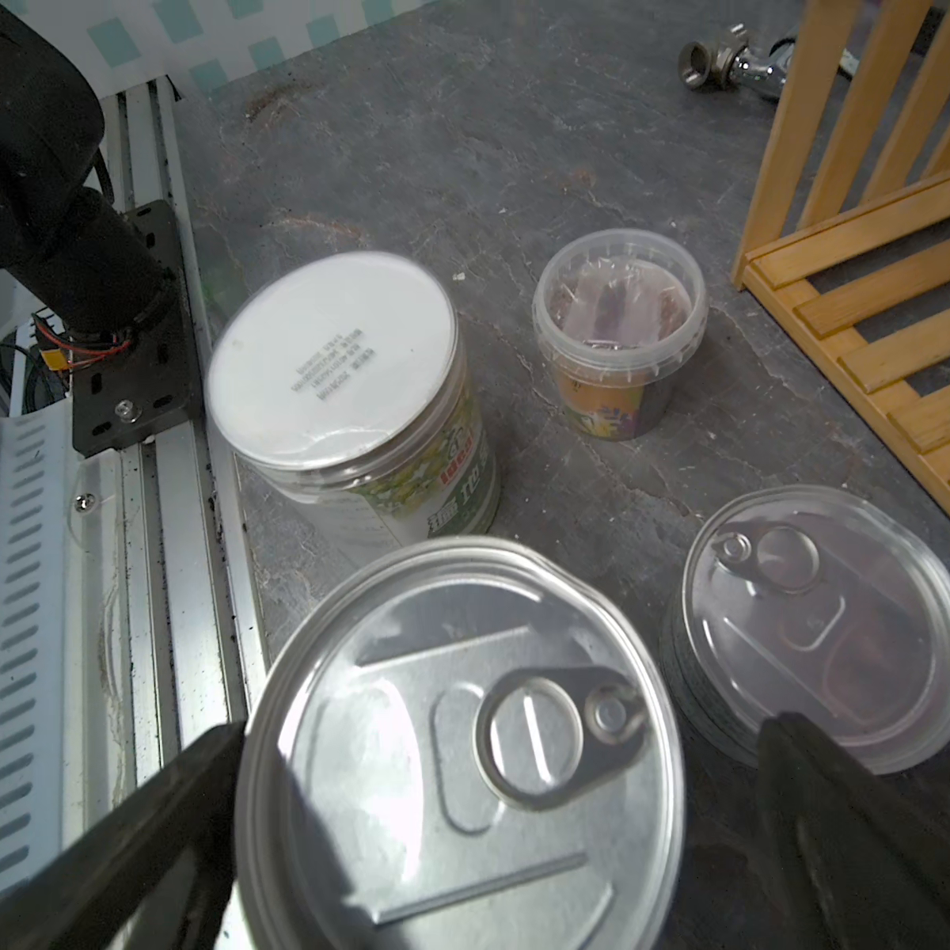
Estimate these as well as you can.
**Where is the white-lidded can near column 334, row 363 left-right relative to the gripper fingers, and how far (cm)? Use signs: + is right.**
-5.6

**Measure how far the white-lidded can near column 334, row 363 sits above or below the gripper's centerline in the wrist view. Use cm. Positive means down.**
-3.8

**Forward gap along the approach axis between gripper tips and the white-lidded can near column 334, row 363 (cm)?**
10.2

